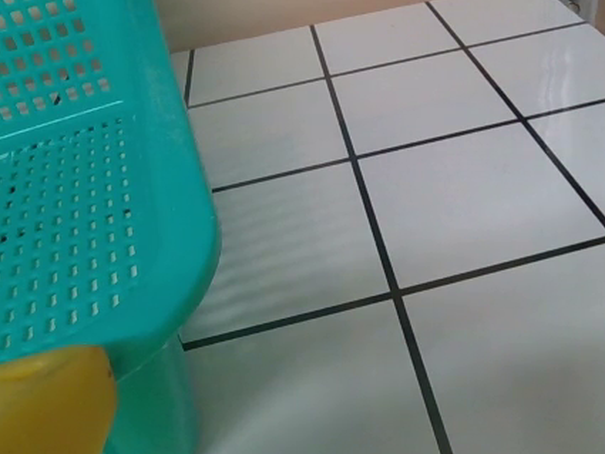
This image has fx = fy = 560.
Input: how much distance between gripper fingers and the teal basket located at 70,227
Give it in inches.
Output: approx. 10.0 in
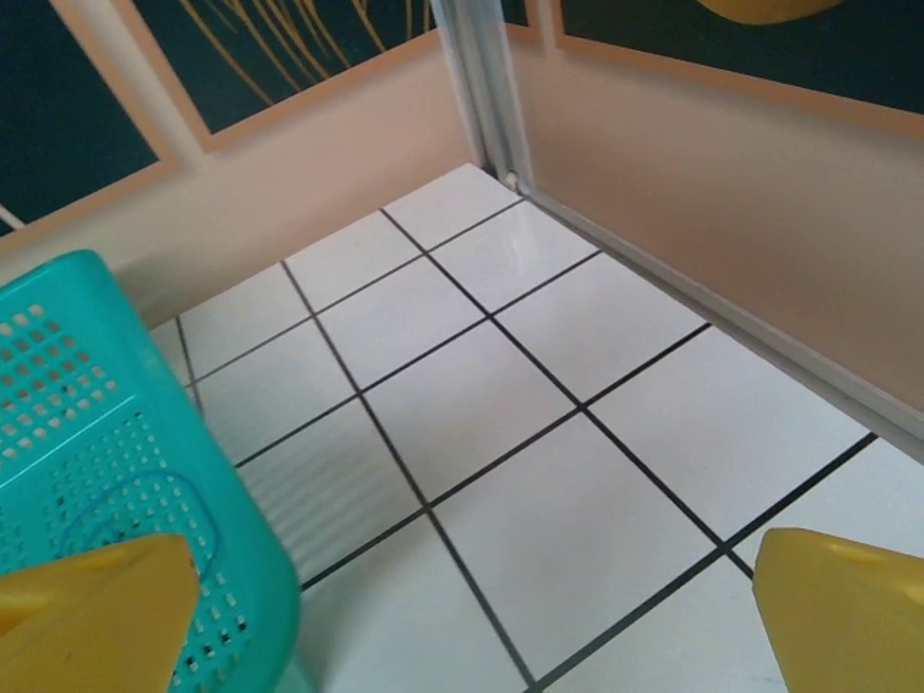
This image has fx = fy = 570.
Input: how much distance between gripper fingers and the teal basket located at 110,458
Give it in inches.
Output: approx. 14.6 in
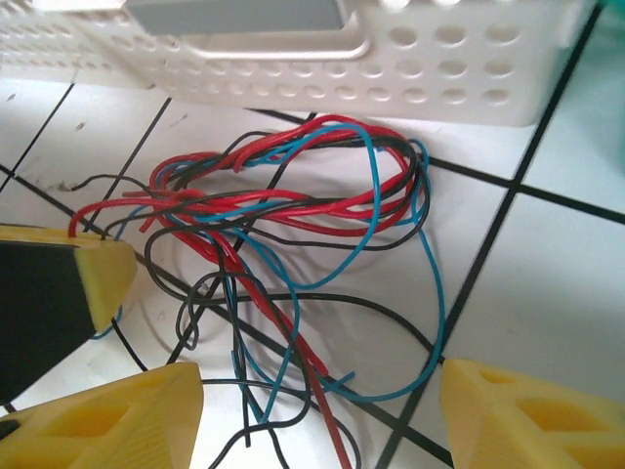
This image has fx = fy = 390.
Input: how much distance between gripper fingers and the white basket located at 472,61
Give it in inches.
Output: approx. 4.3 in
